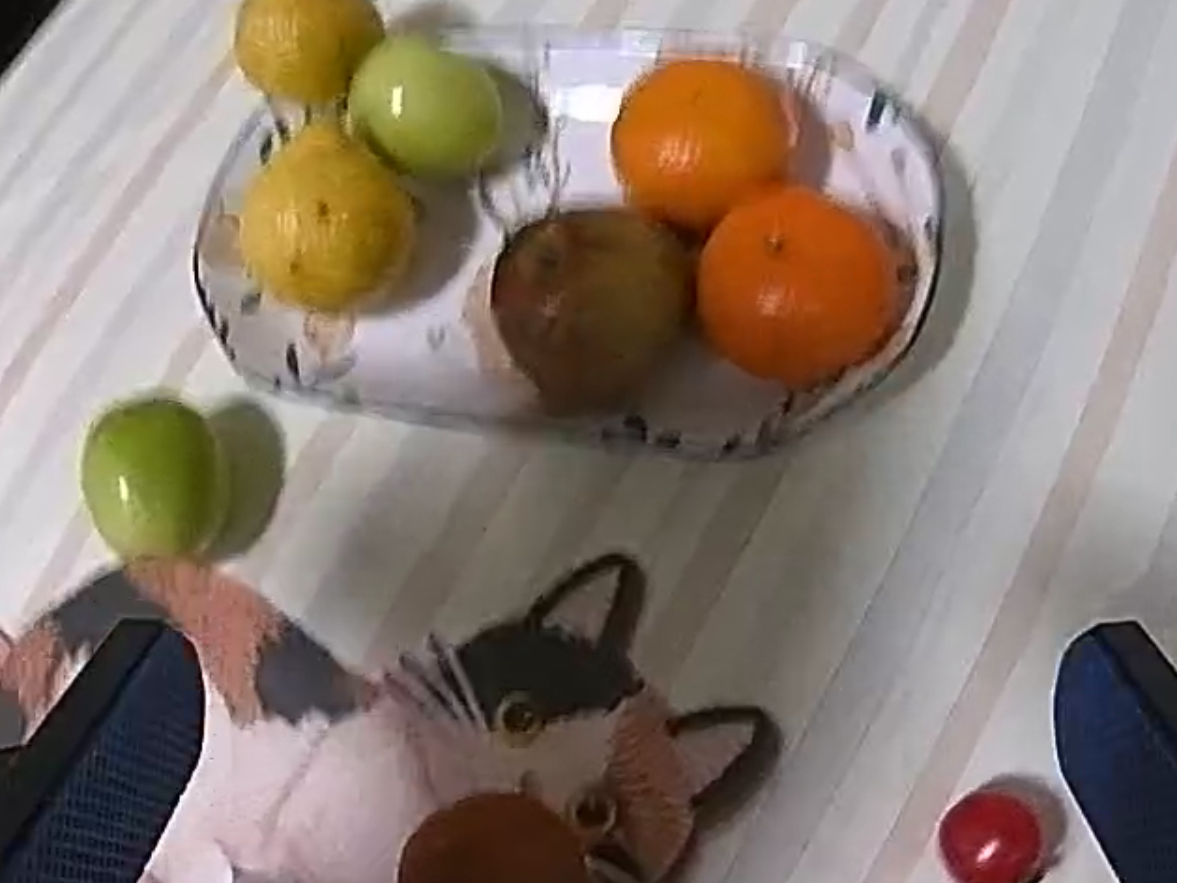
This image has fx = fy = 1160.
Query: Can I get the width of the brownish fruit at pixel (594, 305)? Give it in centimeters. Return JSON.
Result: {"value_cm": 6.3}
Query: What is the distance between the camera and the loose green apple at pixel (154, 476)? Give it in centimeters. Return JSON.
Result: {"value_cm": 36.0}
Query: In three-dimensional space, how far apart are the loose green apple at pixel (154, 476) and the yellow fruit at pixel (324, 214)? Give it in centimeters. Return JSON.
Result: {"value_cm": 10.4}
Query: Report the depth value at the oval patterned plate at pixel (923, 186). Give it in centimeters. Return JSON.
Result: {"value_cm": 37.0}
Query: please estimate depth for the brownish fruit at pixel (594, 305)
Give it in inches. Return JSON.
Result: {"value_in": 13.3}
